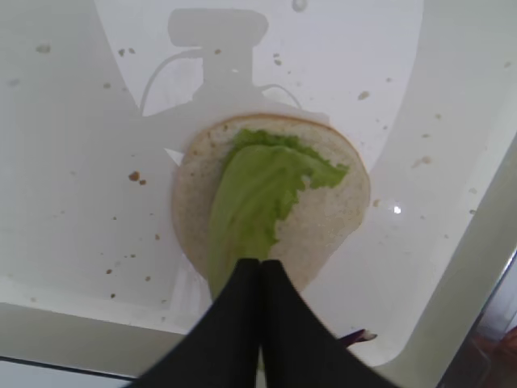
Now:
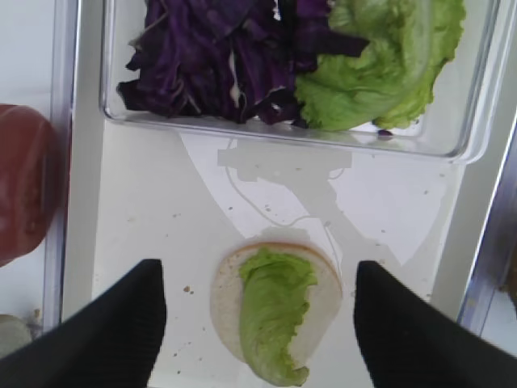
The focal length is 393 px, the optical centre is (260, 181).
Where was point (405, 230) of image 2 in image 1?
[467, 117]
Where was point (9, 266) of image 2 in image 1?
out of view
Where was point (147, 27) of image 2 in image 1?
out of view
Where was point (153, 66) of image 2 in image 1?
out of view
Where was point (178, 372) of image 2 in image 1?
[112, 295]
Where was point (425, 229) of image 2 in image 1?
[493, 119]
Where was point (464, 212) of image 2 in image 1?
out of view
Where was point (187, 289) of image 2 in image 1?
[134, 177]
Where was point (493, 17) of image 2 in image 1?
out of view
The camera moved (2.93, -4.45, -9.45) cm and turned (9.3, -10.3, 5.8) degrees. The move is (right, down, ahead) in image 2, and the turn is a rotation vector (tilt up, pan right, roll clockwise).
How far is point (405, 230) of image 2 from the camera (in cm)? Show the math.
Match in image 1: (467, 117)
Lens distortion: small
Without the rotation = (467, 117) rotated by (-9.3, 10.3, -5.8) degrees = (557, 151)
Disparity in x = 557 - 405 = 152 px
Pixels from centre = 557 - 260 = 297 px
Depth = (focal length · move right - pixels from centre · move ahead) / disparity = (393 · 2.93 - 297 · (-9.45)) / 152 = (1151.49 - (-2806.65)) / 152 = 3958.14 / 152 = 26.0 cm
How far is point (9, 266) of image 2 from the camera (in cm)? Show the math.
Match in image 1: out of view, so can't triangulate
Depth ≈ 28.4 cm
